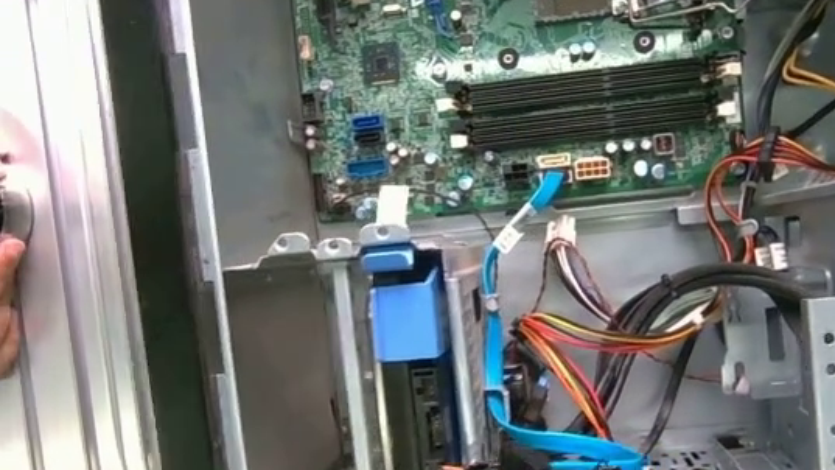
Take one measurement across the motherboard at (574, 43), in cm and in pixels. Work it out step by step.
Real size: about 24.3 cm
Edges: (299, 57), (735, 35)
Size in pixels = sqrt((735 - 299)^2 + (57 - 35)^2) = 437 px
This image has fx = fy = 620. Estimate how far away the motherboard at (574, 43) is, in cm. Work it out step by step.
Depth = focal length * real size / size in pixels = 620 * 24.3 / 437 = 34.5 cm
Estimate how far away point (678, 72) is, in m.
0.331
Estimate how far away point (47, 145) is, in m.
0.390
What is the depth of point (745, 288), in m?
0.298
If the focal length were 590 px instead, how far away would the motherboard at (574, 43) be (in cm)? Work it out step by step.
Depth = focal length * real size / size in pixels = 590 * 24.3 / 437 = 32.8 cm
